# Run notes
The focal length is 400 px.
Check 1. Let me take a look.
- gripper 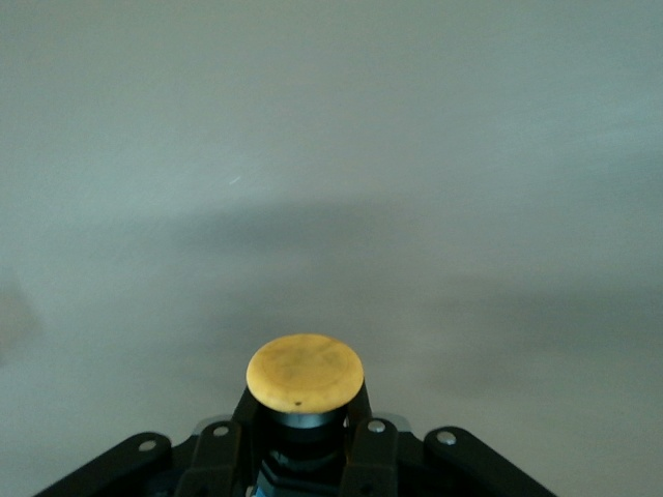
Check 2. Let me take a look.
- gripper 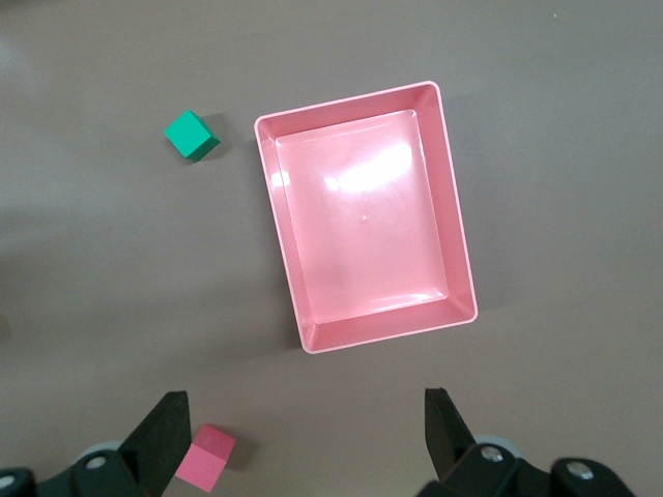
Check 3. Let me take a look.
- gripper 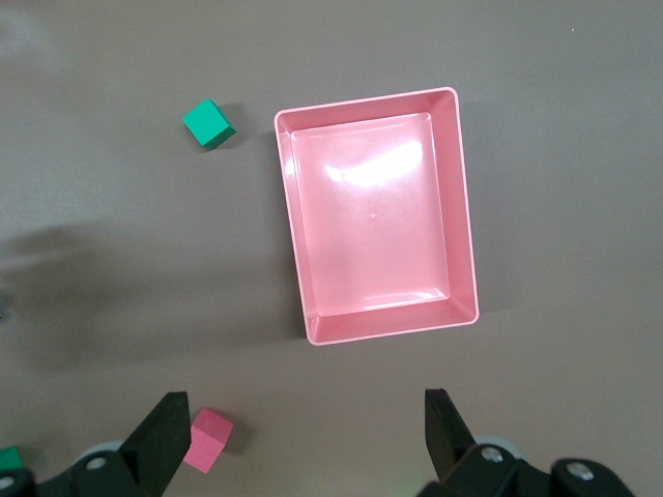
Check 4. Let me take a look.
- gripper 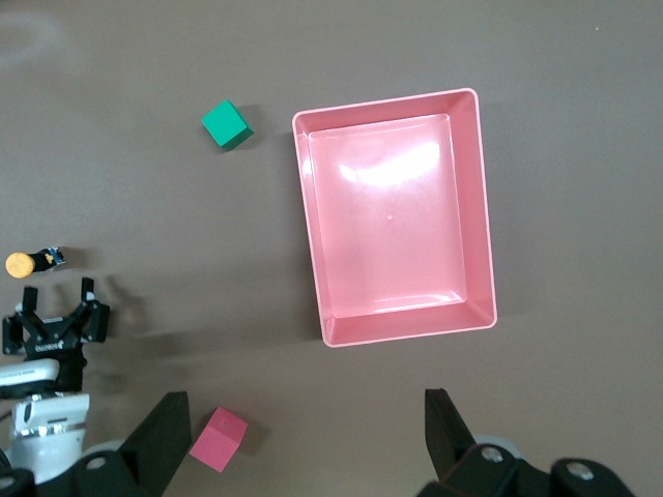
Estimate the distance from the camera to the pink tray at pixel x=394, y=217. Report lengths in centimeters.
Estimated at 62.7 centimetres.
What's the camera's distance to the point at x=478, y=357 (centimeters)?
About 65.6 centimetres.
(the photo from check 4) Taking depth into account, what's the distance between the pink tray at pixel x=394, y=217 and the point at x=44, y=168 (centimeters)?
I'd say 56.2 centimetres.
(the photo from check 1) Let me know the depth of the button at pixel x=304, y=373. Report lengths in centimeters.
Roughly 13.3 centimetres from the viewpoint.
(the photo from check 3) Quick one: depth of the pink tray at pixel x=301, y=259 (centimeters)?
I'd say 58.8 centimetres.
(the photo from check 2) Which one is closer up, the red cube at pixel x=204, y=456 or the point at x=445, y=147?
The point at x=445, y=147, I think.
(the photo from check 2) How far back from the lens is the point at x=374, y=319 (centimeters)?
The point at x=374, y=319 sits about 61.3 centimetres away.
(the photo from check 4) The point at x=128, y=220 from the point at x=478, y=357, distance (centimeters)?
It comes to 60.9 centimetres.
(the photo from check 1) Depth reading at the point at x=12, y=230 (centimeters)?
Maybe 31.8 centimetres.
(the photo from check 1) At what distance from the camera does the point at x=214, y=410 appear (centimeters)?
Close to 30.7 centimetres.
